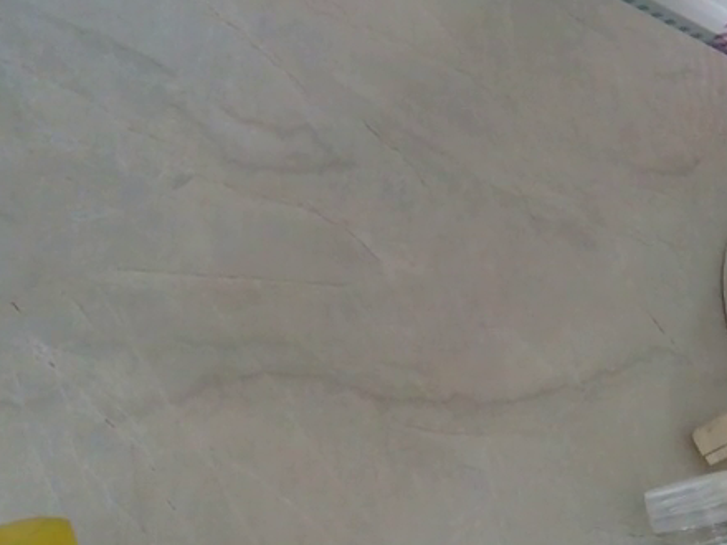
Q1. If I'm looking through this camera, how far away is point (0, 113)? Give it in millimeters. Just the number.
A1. 294

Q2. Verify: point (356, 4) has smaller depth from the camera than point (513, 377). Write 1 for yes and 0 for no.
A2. 0

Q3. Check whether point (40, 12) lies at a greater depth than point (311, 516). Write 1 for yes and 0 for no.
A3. 1

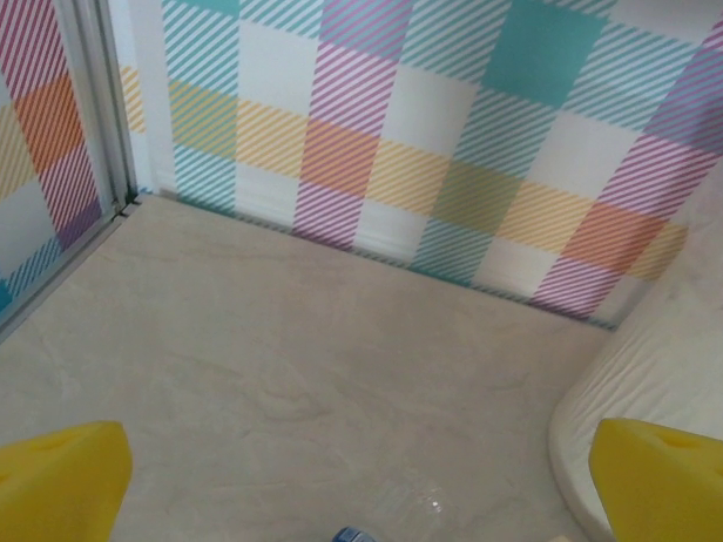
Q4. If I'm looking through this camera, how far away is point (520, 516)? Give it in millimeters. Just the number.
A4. 424

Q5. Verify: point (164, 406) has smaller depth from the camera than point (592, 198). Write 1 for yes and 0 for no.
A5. 1

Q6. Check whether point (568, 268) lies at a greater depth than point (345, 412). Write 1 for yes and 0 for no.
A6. 1

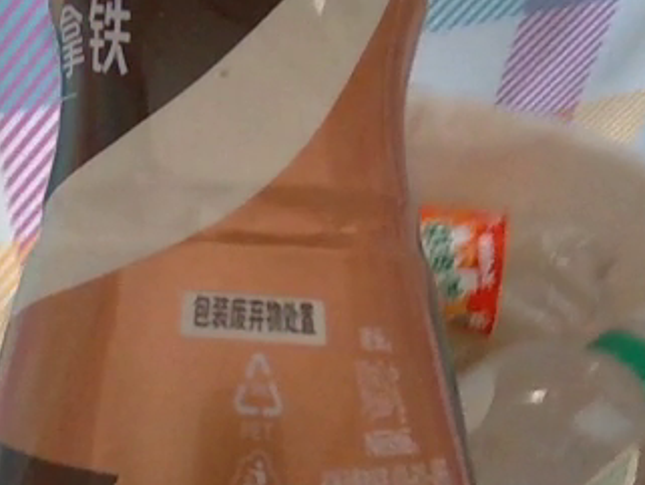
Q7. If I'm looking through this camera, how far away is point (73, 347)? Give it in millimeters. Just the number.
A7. 64

